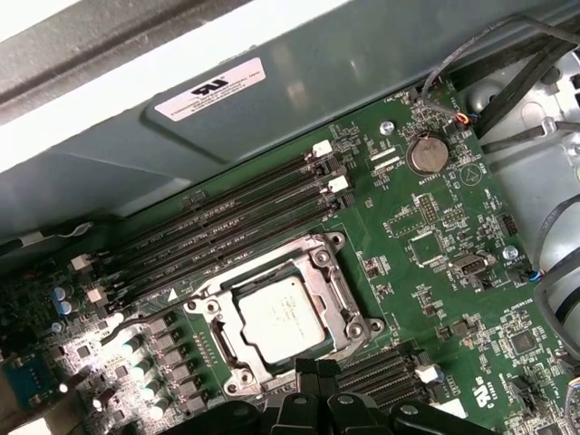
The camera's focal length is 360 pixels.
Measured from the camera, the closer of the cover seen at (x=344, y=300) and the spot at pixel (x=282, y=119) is the spot at pixel (x=282, y=119).
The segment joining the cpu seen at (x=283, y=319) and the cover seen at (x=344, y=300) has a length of 37 millimeters.
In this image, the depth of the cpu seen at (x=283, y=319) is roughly 203 millimeters.
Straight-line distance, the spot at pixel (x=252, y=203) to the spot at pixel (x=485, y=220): 134 millimeters.
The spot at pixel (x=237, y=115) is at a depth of 128 millimeters.
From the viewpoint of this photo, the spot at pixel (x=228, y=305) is 204 millimeters away.
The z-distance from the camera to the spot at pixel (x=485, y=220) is 204 millimeters.
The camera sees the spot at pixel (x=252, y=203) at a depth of 206 millimeters.
